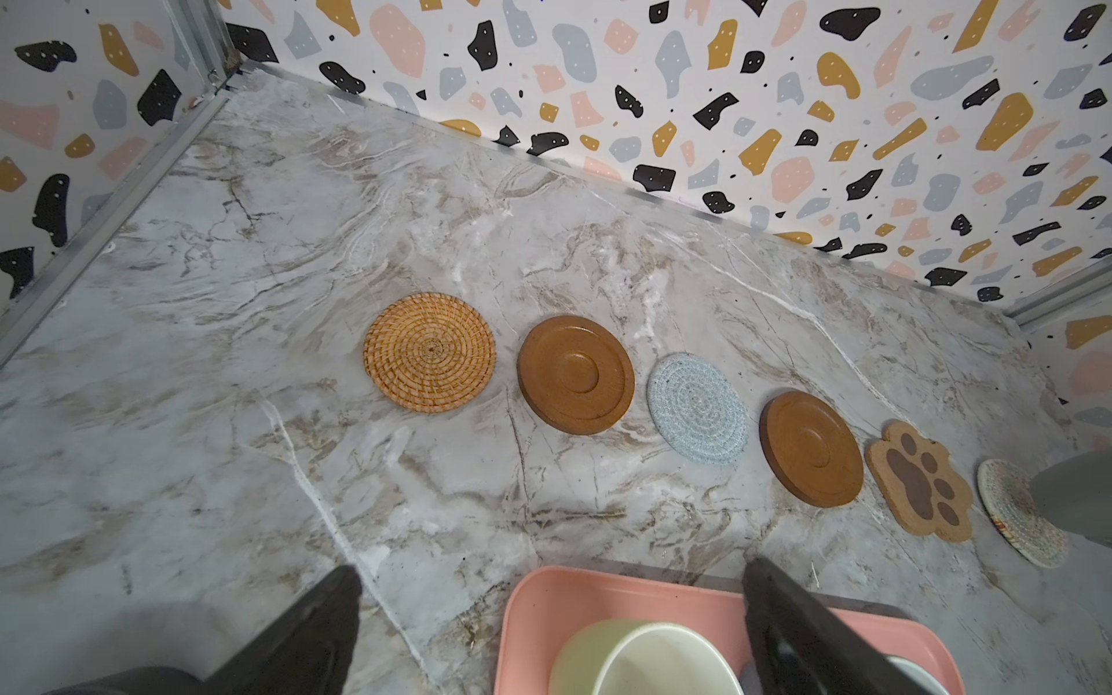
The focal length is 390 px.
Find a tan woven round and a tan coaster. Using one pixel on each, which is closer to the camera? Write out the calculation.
Tan woven round: pixel (430, 341), depth ≈ 33.4 cm
Tan coaster: pixel (928, 496), depth ≈ 40.2 cm
Comparison: 33.4 < 40.2
Closer: tan woven round
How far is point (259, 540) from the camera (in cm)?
25.0
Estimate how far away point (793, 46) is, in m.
0.40
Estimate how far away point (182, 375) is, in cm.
27.9
